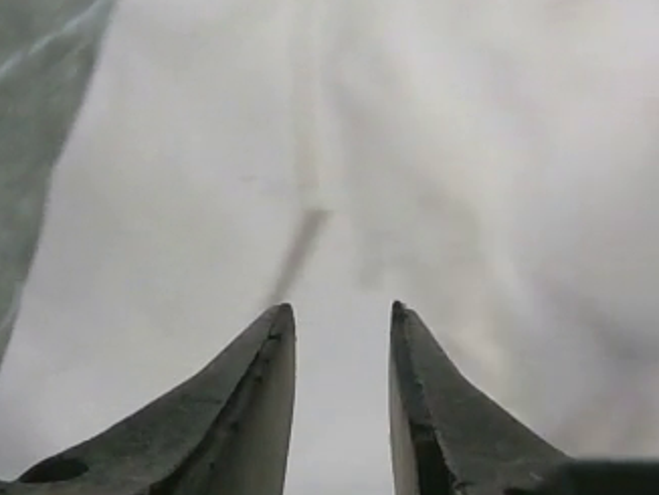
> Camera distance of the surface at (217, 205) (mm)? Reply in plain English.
The surface at (217, 205) appears at a camera distance of 256 millimetres.
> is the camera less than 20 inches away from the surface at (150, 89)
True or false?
True.
